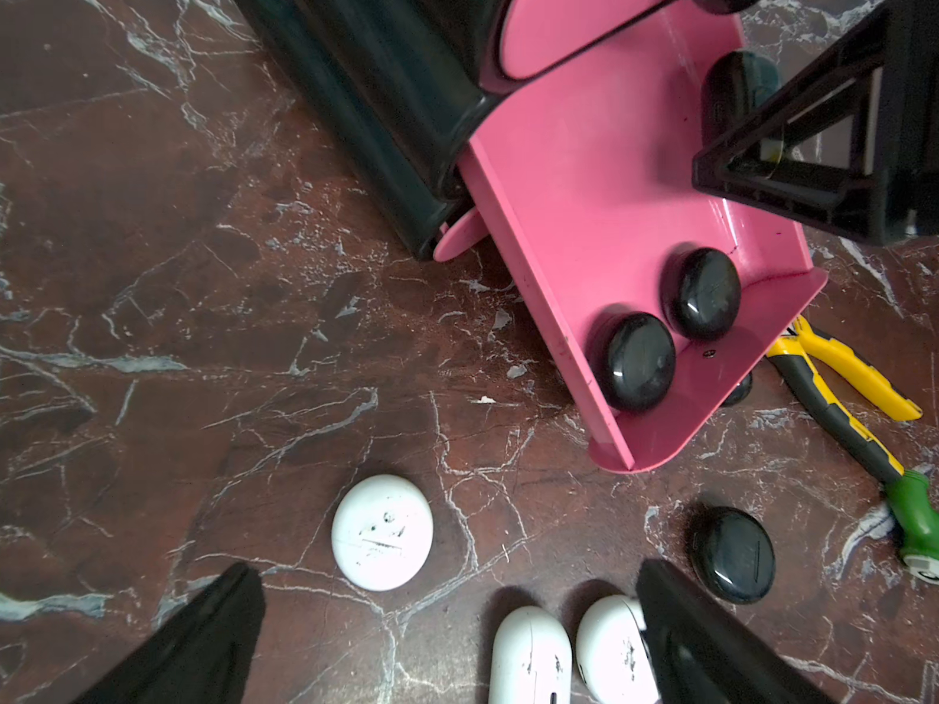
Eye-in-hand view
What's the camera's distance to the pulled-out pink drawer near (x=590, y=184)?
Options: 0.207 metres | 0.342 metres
0.207 metres
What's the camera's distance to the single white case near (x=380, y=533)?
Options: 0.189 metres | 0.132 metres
0.189 metres
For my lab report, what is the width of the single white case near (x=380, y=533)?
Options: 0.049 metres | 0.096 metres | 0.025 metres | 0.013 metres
0.049 metres
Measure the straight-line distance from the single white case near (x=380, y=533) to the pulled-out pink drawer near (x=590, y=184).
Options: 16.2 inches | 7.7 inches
7.7 inches
